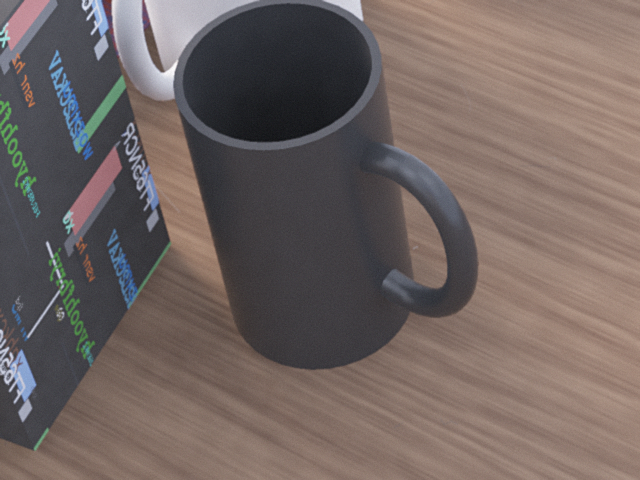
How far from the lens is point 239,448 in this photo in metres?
0.680

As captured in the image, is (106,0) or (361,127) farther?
(106,0)

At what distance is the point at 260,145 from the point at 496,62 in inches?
7.50

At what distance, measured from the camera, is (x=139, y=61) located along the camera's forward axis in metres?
0.717

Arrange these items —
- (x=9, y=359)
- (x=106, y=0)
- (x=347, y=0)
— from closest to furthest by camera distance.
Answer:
(x=9, y=359), (x=347, y=0), (x=106, y=0)

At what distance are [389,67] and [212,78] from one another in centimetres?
14.0

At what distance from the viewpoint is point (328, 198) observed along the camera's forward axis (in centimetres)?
63.0

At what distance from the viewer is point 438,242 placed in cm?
72.5

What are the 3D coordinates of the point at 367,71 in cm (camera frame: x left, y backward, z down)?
(-1.5, -64.9, -5.4)

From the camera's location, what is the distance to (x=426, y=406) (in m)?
0.682

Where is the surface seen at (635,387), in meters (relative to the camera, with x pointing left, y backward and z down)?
(-0.104, -0.676, 0.049)

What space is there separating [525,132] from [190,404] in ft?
0.538

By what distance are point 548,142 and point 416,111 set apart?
52mm

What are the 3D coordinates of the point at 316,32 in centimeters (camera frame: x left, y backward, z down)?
(0.1, -65.5, -6.7)

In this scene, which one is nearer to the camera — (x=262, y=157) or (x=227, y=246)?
(x=262, y=157)

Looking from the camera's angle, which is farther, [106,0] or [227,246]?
[106,0]

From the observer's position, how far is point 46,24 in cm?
61.9

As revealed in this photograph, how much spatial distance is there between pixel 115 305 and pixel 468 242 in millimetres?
145

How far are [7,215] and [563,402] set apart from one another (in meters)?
0.193

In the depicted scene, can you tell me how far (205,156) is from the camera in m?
0.626

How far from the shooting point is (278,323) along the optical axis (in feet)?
2.231

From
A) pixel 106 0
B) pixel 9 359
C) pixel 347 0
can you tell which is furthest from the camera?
pixel 106 0

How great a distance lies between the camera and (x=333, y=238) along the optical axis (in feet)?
2.117
